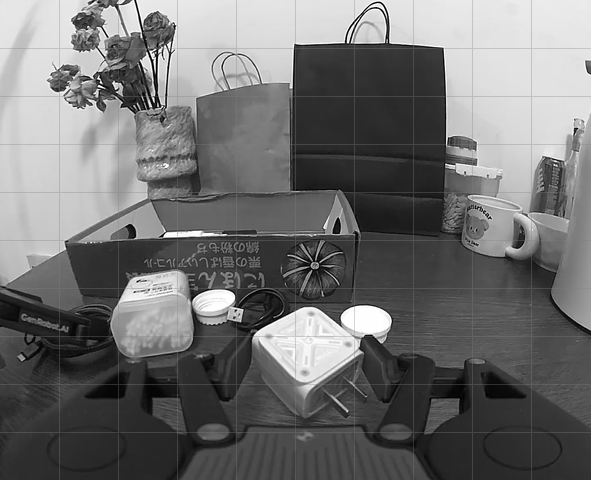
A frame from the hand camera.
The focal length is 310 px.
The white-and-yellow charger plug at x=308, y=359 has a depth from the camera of 11.9 centimetres.
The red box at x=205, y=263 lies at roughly 28.4 centimetres from the camera.
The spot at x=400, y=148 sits 46.2 centimetres from the camera.
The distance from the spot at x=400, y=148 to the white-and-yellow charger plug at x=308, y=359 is 42.7 centimetres.
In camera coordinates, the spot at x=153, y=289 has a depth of 23.8 centimetres.
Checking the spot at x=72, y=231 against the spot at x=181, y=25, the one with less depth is the spot at x=181, y=25.
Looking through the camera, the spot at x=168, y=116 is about 53.4 centimetres away.
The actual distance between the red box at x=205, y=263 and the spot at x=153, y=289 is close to 6.0 centimetres.
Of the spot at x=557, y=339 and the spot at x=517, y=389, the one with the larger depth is the spot at x=557, y=339.
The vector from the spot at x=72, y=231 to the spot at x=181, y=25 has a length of 71.8 centimetres.
